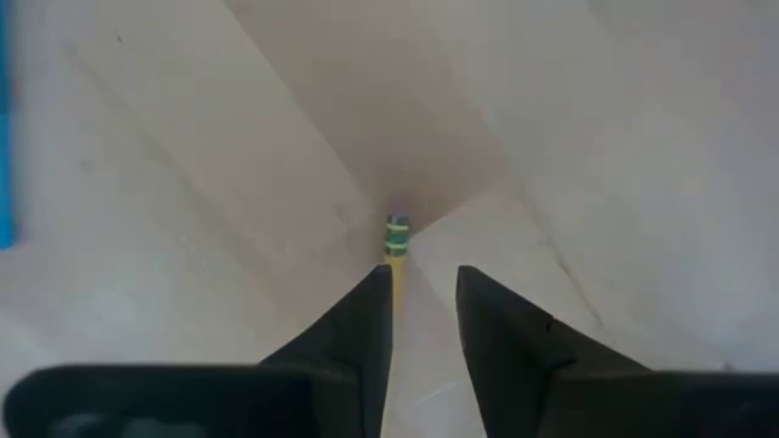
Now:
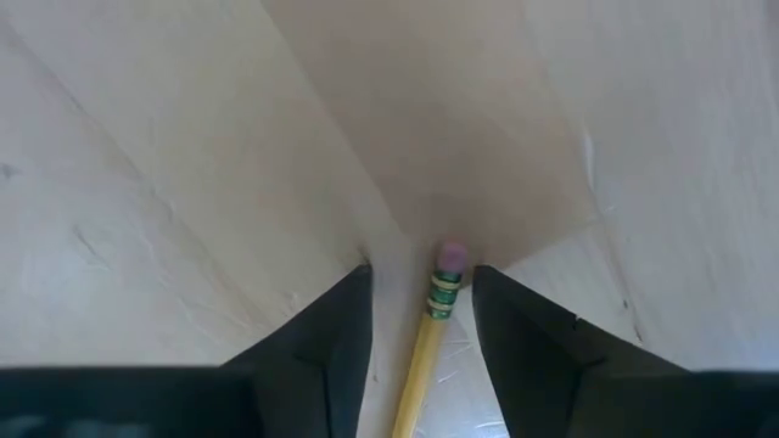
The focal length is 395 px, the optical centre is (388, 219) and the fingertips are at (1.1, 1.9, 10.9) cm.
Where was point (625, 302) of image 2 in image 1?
[546, 240]
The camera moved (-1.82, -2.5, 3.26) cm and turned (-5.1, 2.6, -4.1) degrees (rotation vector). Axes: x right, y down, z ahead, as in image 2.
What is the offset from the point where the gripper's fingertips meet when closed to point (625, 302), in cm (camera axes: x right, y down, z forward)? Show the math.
Match in image 1: (546, 240)
Lens distortion: small
With the camera's turn undone = (546, 240) rotated by (5.1, -2.6, 4.1) degrees = (525, 215)
Parallax in x = 525 - 625 = -100 px
Pixels from centre = 525 - 388 = 137 px
Depth = (focal length * move right - pixels from centre * move ahead) / parallax = (395 * (-1.82) - 137 * 3.26) / (-100) = (-718.9 - 446.62) / (-100) = -1165.52 / (-100) = 11.7 cm
Right of the camera = (x - centre x) * depth / focal length = (625 - 388) * 11.7 / 395 = 7.0 cm
Down from the camera = (y - centre y) * depth / focal length = (302 - 219) * 11.7 / 395 = 2.5 cm
From the fingertips = (right, down, depth) - fingertips = (7.0, 2.5, 11.7) - (1.1, 1.9, 10.9) = (5.9, 0.6, 0.8) cm
Would closing now pinch that exact spot? no
